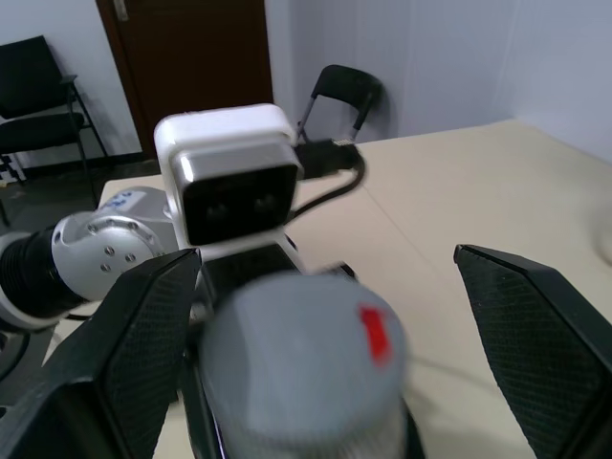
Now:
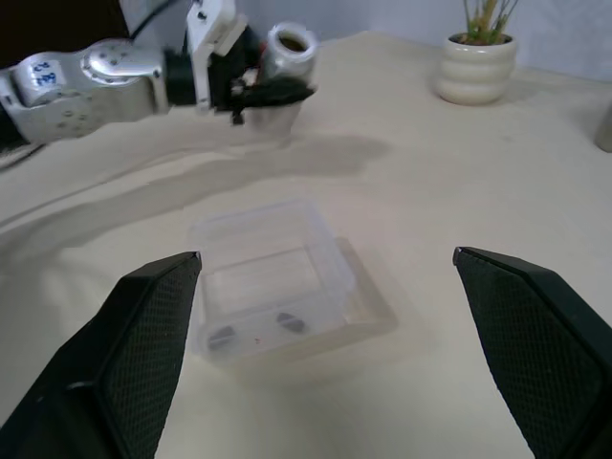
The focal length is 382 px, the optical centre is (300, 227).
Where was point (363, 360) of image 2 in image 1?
out of view
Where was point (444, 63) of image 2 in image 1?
out of view
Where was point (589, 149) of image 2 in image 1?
out of view
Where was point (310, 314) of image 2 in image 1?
out of view
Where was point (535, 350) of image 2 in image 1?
on the gripper
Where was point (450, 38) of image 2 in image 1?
out of view
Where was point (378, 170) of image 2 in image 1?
hidden
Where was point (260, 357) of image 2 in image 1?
out of view
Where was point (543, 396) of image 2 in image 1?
on the gripper
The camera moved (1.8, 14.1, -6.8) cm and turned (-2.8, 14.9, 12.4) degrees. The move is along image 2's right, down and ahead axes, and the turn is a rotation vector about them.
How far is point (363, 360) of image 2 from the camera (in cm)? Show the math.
In image 1: out of view, so can't triangulate
Depth by eye ≈ 23.3 cm
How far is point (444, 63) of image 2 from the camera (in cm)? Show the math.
In image 1: out of view, so can't triangulate
Depth by eye ≈ 52.7 cm
